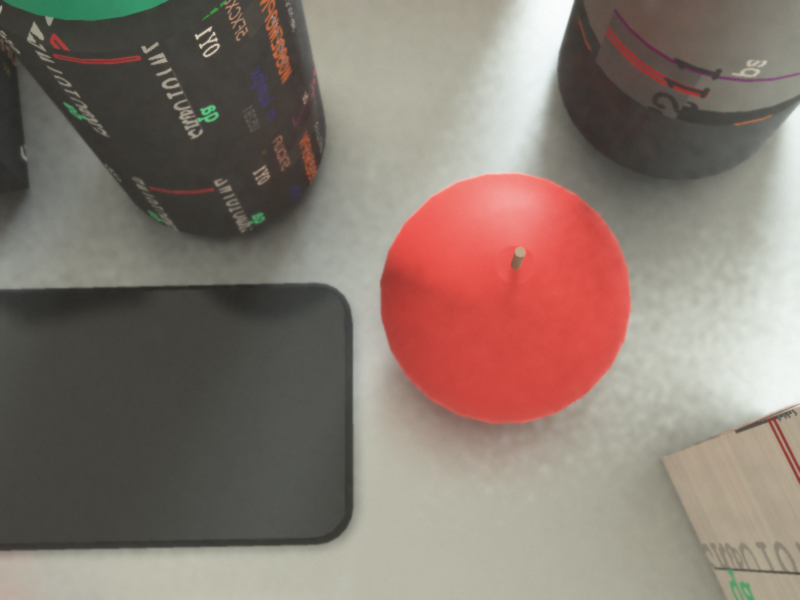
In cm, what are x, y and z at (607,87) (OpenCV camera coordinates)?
(6.0, -6.1, 27.0)

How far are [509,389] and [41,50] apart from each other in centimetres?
13.1

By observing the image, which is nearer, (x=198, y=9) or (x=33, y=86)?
(x=198, y=9)

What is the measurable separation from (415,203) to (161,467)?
0.368 feet

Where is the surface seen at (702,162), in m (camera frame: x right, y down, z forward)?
(0.093, -0.042, 0.287)

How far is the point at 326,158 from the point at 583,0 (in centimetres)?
9.4

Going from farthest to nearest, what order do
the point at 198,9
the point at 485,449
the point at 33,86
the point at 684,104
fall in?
1. the point at 33,86
2. the point at 485,449
3. the point at 684,104
4. the point at 198,9

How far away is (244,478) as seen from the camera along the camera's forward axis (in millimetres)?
270

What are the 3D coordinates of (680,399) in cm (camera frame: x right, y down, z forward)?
(8.4, 3.0, 28.2)

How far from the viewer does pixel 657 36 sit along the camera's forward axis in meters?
0.23

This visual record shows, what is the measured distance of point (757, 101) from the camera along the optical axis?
248 mm

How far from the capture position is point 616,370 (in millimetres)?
285

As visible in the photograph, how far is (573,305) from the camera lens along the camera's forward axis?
228 millimetres

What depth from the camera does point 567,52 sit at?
0.955 ft

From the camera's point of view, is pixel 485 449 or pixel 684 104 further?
pixel 485 449

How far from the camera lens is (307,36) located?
247 millimetres

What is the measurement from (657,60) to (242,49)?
0.354 feet

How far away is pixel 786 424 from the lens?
18.6 cm

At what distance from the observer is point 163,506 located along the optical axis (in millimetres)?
268

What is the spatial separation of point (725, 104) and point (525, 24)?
0.09 meters

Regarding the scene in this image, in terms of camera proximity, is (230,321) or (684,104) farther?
(230,321)

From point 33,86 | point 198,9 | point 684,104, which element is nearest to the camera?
point 198,9

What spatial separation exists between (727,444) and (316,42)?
7.31 inches
